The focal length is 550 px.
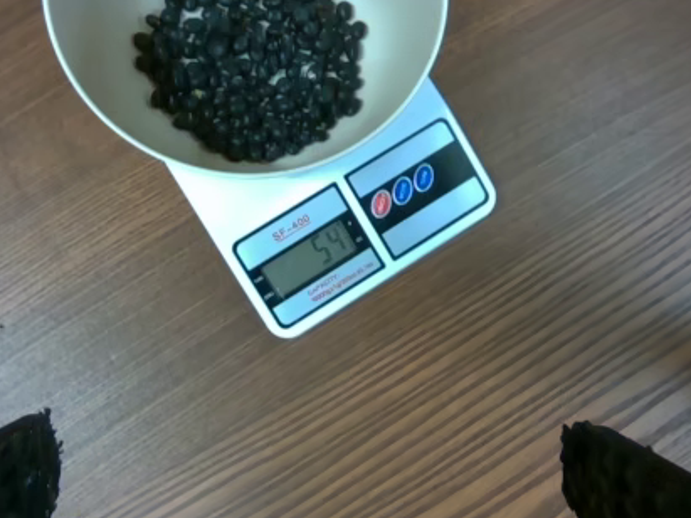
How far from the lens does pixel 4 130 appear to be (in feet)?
1.011

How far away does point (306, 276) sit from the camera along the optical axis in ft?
0.993

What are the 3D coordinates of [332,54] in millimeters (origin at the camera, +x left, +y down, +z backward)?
(7, -108, -289)

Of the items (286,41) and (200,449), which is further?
(200,449)

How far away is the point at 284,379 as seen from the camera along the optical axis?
0.317 meters

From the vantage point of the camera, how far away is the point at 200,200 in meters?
0.295

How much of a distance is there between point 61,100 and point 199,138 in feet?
0.339

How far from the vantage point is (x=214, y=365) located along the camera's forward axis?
0.313 meters

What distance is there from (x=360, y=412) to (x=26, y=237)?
8.60 inches

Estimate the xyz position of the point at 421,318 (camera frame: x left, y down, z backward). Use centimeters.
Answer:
(-4.5, 3.6, -32.8)

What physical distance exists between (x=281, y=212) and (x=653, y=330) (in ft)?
0.787

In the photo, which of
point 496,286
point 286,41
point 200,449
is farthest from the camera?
point 496,286

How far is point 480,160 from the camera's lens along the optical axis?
0.338m

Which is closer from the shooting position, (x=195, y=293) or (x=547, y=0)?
(x=195, y=293)

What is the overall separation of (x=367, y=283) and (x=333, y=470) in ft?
0.363

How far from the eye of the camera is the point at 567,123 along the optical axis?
34.6 centimetres

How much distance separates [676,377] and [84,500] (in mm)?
359

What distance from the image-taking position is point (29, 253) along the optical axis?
0.305 meters

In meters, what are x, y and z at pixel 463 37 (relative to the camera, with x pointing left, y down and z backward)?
(-0.073, -0.138, -0.342)

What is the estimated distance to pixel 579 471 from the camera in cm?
10.0

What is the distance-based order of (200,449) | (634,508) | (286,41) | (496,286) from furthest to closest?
(496,286), (200,449), (286,41), (634,508)

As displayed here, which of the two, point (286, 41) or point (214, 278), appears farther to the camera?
point (214, 278)

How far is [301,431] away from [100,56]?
223mm
